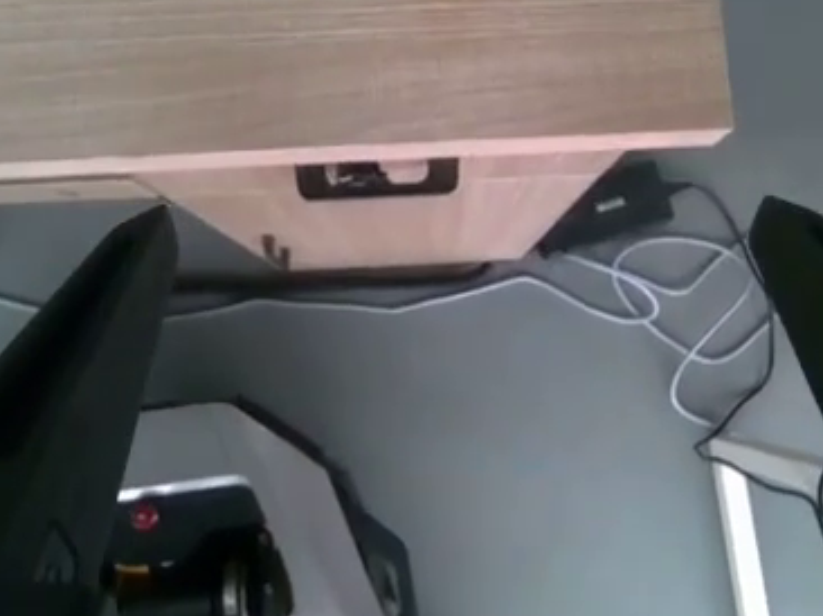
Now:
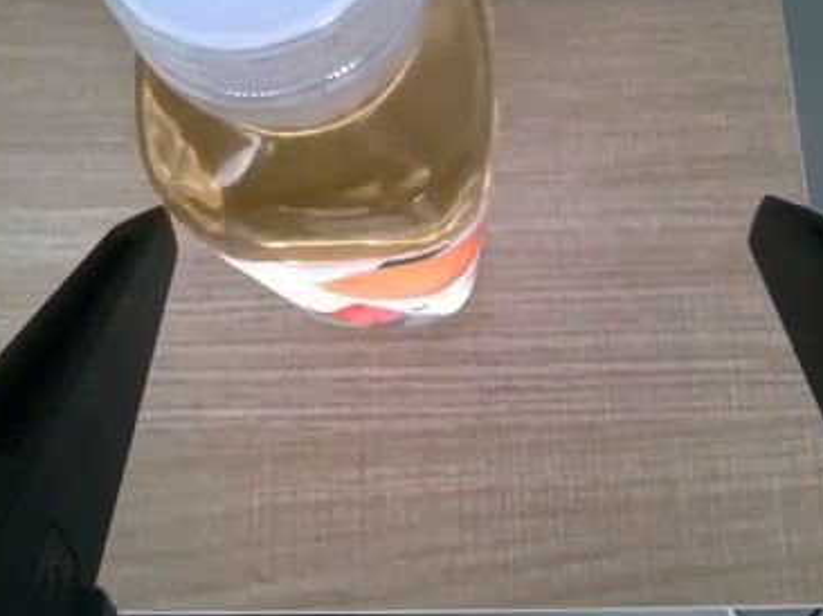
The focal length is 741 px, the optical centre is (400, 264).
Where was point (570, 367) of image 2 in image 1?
[565, 1]
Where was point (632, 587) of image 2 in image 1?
[602, 122]
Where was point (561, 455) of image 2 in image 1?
[560, 50]
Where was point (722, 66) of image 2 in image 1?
out of view
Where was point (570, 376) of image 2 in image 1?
[565, 6]
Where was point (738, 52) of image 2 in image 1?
out of view
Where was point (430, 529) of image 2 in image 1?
[483, 93]
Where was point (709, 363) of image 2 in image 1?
out of view
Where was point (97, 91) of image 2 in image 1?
out of view
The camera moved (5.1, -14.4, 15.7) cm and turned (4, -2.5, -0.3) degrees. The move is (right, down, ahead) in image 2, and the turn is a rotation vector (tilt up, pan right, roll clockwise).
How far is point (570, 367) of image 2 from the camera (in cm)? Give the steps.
In image 1: (565, 1)
Lens distortion: small
Without the rotation = (565, 1) rotated by (-4, 2.5, 0.3) degrees = (597, 56)
Shift in y = 56 − 367 = -311 px
Pixels from centre = 56 − 264 = -208 px
Depth = (focal length × move down − pixels from centre × move ahead) / shift = (741 × (-14.4) − (-208) × 15.7) / (-311) = (-10670.4 − (-3265.6)) / (-311) = -7404.8 / (-311) = 23.8 cm
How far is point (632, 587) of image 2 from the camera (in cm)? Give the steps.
In image 1: (602, 122)
Lens distortion: small
Without the rotation = (602, 122) rotated by (-4, 2.5, 0.3) degrees = (635, 175)
Shift in y = 175 − 587 = -412 px
Pixels from centre = 175 − 264 = -89 px
Depth = (focal length × move down − pixels from centre × move ahead) / shift = (741 × (-14.4) − (-89) × 15.7) / (-412) = (-10670.4 − (-1397.3)) / (-412) = -9273.1 / (-412) = 22.5 cm
